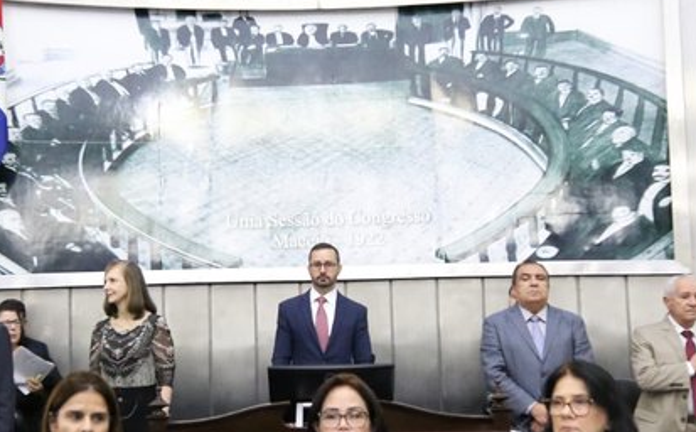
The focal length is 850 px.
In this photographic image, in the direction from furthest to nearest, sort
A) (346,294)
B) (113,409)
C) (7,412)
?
(346,294) → (7,412) → (113,409)

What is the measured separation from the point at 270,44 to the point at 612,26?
2187mm

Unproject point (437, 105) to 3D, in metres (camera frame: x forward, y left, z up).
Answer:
(5.47, -0.56, 0.69)

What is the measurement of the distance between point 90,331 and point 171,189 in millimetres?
1016

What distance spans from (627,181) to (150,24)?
318 cm

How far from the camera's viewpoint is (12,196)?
206 inches

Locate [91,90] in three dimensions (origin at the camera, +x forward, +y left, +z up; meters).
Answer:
(5.41, 1.62, 0.79)

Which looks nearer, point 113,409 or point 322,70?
point 113,409

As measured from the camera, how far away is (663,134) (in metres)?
5.45

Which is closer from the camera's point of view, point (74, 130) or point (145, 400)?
point (145, 400)

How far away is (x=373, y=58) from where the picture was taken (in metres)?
5.57

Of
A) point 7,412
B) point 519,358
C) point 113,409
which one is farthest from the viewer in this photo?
point 519,358

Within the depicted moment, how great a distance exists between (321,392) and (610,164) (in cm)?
373

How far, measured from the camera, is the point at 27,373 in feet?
13.6

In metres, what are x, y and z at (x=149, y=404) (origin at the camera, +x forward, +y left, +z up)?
(3.78, 0.91, -0.86)

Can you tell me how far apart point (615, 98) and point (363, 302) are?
2047mm

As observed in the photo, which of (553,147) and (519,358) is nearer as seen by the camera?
(519,358)

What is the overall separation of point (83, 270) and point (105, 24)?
5.21 feet

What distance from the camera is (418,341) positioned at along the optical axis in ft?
17.4

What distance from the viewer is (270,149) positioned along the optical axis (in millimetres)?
5416

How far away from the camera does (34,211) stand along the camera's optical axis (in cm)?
523

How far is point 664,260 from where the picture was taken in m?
5.31

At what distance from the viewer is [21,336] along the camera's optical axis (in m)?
4.71
